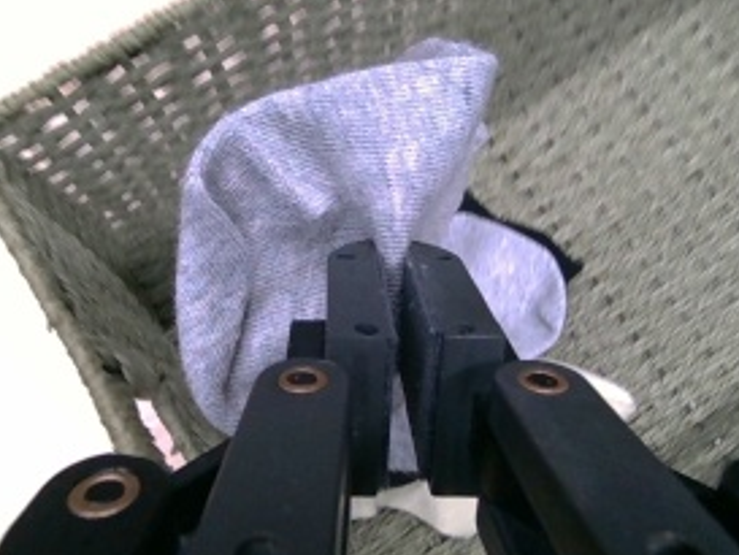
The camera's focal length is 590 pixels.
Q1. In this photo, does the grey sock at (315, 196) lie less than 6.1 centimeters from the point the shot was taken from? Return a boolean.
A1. False

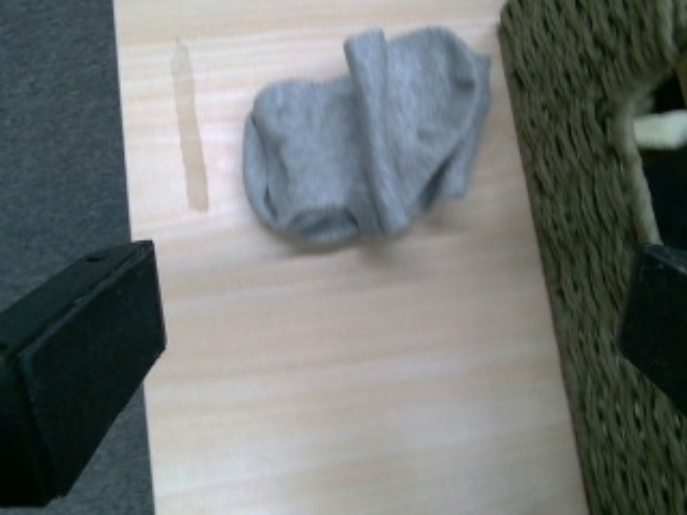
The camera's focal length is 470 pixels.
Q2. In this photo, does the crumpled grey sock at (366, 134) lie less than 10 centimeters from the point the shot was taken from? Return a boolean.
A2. False

